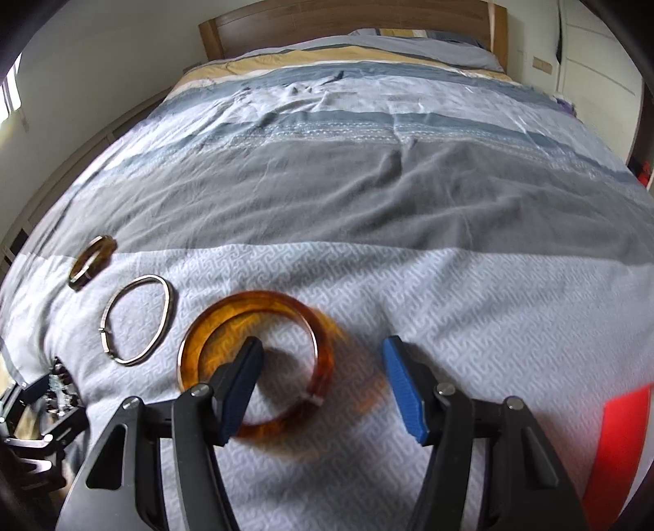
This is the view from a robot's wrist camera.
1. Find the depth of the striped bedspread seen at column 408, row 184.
6.7 in
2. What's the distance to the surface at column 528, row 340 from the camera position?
3.6 in
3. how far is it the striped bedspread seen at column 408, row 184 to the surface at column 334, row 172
2.4 in
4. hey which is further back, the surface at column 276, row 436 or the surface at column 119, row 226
The surface at column 119, row 226
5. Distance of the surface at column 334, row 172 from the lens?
7.5 in
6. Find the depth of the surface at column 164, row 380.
4.1 in
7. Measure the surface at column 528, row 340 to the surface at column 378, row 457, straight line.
3.6 in
